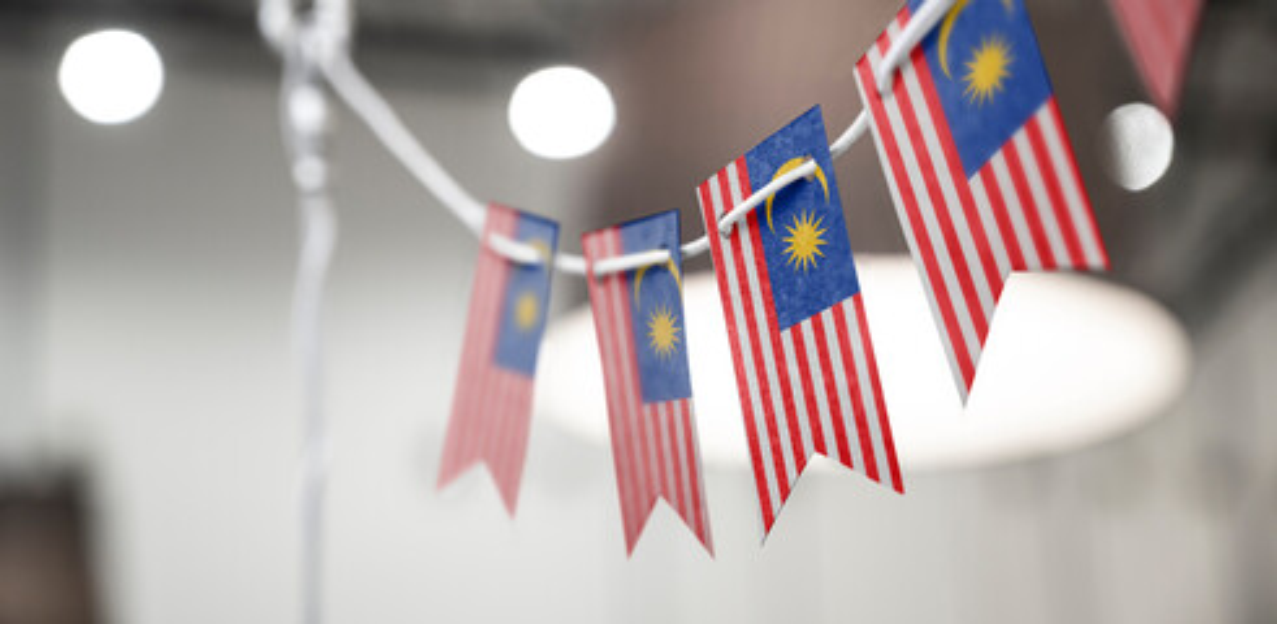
### Compute the depth of the blurred white lamp near (1010,406) in camera coordinates.
A. 4.54 meters
B. 3.20 meters
C. 2.26 meters
D. 1.59 meters
D.

### how far between the blurred white lamp near (1010,406) and pixel (630,432)
A. 0.40 meters
B. 0.88 meters
C. 0.27 meters
D. 0.60 meters
A.

### What's the depth of pixel (1106,165) in this frame?
A. 3.01 meters
B. 1.55 meters
B.

### For this image, determine the depth of pixel (672,466).
A. 0.63 meters
B. 1.35 meters
B.

### Camera distance of pixel (1093,144)?
A. 3.24 meters
B. 1.54 meters
C. 0.73 meters
D. 0.35 meters
B.

### distance pixel (1106,165) and pixel (672,466)
A. 0.50 meters
B. 0.85 meters
A.

